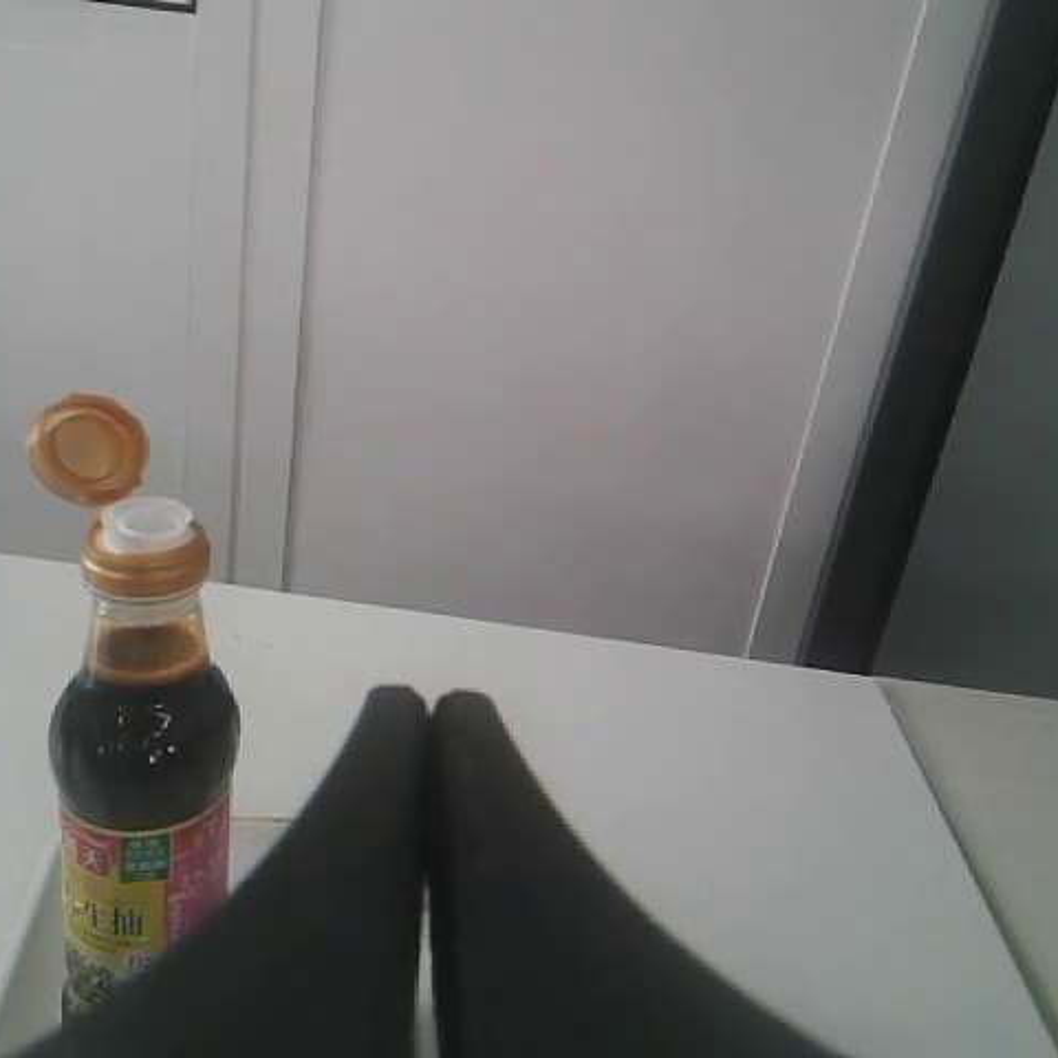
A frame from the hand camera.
[INFO] the open cap aperture needed: 0.039 meters
[INFO] the open cap at [89, 450] ↔ the bottle at [139, 774] distance: 0.110 meters
[INFO] closer: the tray or the open cap: The open cap
